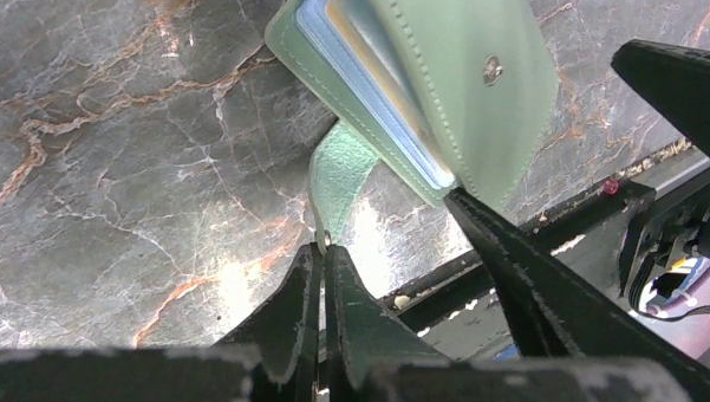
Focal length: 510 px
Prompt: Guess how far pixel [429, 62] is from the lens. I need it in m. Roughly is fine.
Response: Approximately 0.14 meters.

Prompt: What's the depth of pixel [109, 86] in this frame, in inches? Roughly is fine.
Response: Around 5 inches.

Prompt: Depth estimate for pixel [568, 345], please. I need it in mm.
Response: It's 113 millimeters away.

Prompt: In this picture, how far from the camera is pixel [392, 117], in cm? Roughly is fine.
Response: 16 centimeters, roughly.

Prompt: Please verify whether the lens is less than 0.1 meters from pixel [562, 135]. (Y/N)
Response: N

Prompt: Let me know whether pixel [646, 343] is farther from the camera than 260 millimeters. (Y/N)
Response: N

